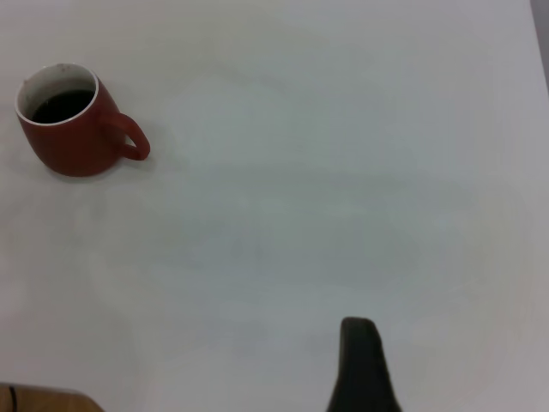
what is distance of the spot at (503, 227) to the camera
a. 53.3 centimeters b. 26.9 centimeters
a. 53.3 centimeters
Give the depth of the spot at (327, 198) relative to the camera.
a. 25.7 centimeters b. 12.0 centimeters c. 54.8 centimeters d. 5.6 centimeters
c. 54.8 centimeters
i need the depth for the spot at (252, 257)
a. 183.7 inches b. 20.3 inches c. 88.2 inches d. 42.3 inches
b. 20.3 inches
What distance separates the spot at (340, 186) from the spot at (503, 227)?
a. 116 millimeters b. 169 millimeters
b. 169 millimeters
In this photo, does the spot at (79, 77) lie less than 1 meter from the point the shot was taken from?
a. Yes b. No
a. Yes
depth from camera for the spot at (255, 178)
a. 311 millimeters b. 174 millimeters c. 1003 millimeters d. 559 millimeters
d. 559 millimeters
